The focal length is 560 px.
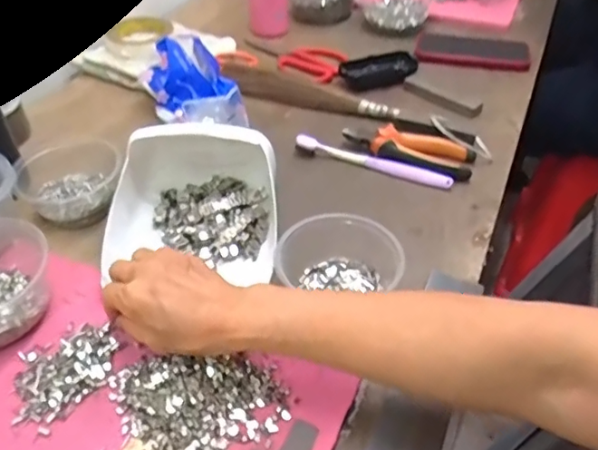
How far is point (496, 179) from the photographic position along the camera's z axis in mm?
624

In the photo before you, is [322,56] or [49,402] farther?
[322,56]

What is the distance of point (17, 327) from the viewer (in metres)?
0.44

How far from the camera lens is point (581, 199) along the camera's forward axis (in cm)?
123.5

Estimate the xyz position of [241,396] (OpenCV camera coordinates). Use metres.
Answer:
(-0.042, 0.127, 0.412)

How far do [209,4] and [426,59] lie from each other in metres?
0.47

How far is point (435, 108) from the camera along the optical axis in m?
0.75

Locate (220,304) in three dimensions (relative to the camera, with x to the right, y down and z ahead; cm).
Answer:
(-5.6, 5.7, 39.9)

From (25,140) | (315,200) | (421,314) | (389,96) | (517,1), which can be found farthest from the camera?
(517,1)

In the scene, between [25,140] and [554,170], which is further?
[554,170]

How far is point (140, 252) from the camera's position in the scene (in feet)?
1.48

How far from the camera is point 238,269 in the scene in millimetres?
520

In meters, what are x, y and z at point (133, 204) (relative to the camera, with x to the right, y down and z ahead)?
(-0.164, -0.020, 0.554)

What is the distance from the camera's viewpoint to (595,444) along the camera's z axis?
31.2 cm

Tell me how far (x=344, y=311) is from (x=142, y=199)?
0.948ft

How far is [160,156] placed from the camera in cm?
57.8

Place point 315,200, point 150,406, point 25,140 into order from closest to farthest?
point 150,406, point 315,200, point 25,140

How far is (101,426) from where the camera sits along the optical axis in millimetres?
403

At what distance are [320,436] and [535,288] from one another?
0.57m

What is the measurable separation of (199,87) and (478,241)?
0.36 meters

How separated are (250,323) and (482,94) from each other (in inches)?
20.07

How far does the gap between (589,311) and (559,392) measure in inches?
1.93

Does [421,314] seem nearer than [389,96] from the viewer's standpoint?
Yes
